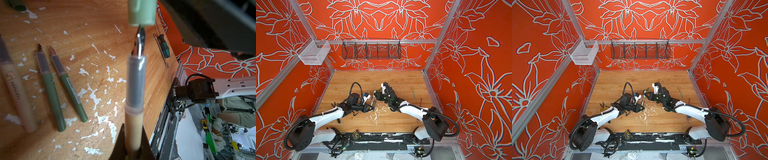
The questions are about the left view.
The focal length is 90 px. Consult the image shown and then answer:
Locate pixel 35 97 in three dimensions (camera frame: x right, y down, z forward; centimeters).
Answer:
(-12.9, 2.6, 12.2)

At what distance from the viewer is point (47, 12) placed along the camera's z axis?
0.152m

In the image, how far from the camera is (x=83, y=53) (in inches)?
7.05

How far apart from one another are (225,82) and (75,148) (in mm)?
441

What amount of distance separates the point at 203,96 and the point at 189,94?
1.87 inches

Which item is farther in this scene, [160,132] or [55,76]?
[160,132]

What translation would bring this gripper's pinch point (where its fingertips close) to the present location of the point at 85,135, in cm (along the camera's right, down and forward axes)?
(-7.5, 4.2, 5.9)

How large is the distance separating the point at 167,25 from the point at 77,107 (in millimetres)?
662

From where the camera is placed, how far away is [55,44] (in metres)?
0.149

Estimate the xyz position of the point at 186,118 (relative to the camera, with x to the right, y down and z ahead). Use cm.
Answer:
(30.5, 20.9, 48.4)

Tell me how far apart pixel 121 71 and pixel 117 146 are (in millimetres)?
181

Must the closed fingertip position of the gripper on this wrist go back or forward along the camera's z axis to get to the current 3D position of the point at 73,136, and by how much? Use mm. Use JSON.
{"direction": "forward", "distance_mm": 47}

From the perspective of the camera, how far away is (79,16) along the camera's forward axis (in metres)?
0.188

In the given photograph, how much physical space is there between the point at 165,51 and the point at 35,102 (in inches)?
17.62

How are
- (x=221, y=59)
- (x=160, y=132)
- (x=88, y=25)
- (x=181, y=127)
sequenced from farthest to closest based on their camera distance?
(x=221, y=59) > (x=181, y=127) > (x=160, y=132) > (x=88, y=25)

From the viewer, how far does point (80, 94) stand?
0.160 metres

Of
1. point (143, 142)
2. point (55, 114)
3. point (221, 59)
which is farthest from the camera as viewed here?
point (221, 59)

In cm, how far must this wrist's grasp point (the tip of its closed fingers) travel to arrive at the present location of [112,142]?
11.9

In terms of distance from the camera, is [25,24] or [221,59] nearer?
[25,24]

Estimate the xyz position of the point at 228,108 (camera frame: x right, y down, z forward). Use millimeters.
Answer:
(1123, 332, 1020)

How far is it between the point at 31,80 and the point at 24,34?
0.063 m

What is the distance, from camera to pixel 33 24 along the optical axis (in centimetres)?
13.6

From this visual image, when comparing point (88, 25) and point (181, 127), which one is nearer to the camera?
point (88, 25)

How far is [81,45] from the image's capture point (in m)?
0.179

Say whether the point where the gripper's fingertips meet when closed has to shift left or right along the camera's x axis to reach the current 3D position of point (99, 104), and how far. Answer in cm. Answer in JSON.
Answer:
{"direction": "left", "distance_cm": 6.1}

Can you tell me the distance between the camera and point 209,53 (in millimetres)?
544

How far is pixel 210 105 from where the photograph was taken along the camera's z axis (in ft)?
3.462
